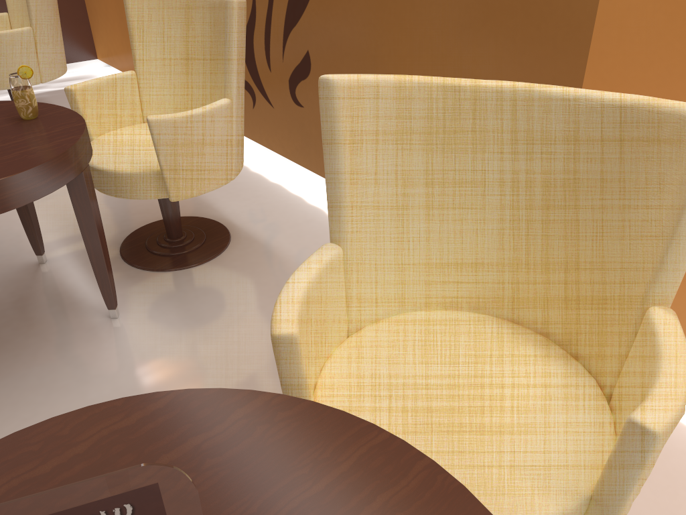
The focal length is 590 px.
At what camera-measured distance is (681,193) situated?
3.26 ft

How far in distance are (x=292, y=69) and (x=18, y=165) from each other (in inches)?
60.3

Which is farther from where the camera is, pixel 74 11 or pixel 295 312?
pixel 74 11

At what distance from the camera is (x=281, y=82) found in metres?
2.99

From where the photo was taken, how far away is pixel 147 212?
2.90m

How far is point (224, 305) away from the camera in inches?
87.9

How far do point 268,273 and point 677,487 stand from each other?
5.10 ft

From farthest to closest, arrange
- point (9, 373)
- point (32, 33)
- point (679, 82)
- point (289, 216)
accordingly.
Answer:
point (32, 33)
point (289, 216)
point (9, 373)
point (679, 82)

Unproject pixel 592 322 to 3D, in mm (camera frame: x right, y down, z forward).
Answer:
(512, 134, 1220)

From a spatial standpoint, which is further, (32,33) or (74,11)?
(74,11)

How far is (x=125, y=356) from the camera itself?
199 centimetres

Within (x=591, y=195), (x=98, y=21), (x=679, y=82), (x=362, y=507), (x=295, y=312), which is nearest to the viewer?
(x=362, y=507)

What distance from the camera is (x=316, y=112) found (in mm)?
2835

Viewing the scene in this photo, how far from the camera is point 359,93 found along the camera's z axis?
45.8 inches

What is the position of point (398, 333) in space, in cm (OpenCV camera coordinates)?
(12, 17, 134)

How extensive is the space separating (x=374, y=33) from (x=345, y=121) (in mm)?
1330

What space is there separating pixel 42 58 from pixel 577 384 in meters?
3.58

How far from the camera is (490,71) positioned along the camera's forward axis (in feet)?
6.44

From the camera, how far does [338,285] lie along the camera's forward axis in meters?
1.27

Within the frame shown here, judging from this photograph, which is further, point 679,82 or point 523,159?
point 679,82

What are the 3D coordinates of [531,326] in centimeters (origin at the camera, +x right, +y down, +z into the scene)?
(43, 16, 136)

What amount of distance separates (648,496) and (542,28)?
132cm

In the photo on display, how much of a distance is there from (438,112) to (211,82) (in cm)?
156
